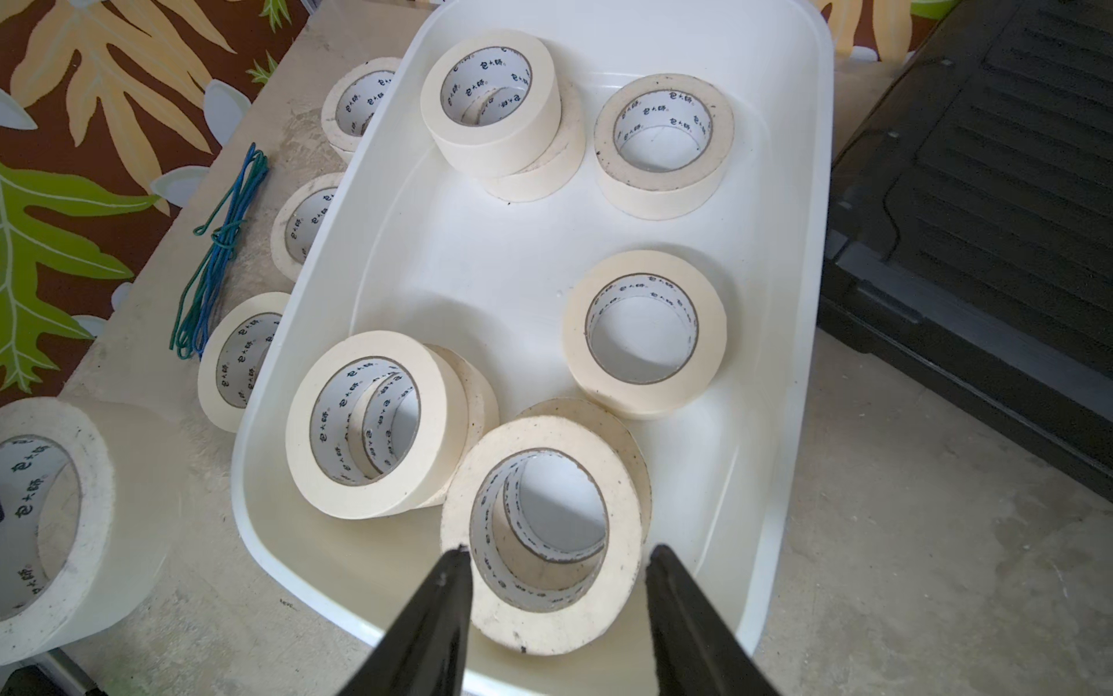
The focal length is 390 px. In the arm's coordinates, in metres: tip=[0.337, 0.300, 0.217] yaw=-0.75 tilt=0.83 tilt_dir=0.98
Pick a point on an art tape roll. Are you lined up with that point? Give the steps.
Art tape roll: at (658, 184)
Where the gripper would land if it went straight down: (602, 524)
Error right in the picture ~ 0.054 m
Error up in the picture ~ 0.237 m
Picture right, in the arm's axes = (cos(yaw), sin(yaw)) = (cos(-0.75), sin(-0.75)) = (0.732, -0.682)
Picture up, in the arm's axes = (-sin(yaw), cos(yaw)) = (0.682, 0.732)
Move = error right * picture right + error up * picture up = 0.054 * (0.732, -0.682) + 0.237 * (0.682, 0.732) = (0.201, 0.137) m
New position = tip + move = (0.337, 0.300) + (0.201, 0.137) = (0.538, 0.437) m
Length of the move = sqrt(0.201**2 + 0.137**2) = 0.243 m
Lined up (within 0.02 m)? 0.243 >= 0.02, so no
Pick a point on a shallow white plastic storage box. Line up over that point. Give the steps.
Shallow white plastic storage box: at (450, 267)
Where the gripper would land if it went straight down: (602, 524)
Error right in the picture ~ -0.136 m
Error up in the picture ~ 0.206 m
Picture right, in the arm's axes = (cos(yaw), sin(yaw)) = (cos(-0.75), sin(-0.75)) = (0.732, -0.682)
Picture up, in the arm's axes = (-sin(yaw), cos(yaw)) = (0.682, 0.732)
Move = error right * picture right + error up * picture up = -0.136 * (0.732, -0.682) + 0.206 * (0.682, 0.732) = (0.041, 0.244) m
New position = tip + move = (0.337, 0.300) + (0.041, 0.244) = (0.378, 0.544) m
Length of the move = sqrt(0.041**2 + 0.244**2) = 0.247 m
Lined up to begin with (within 0.02 m)? 0.247 >= 0.02, so no
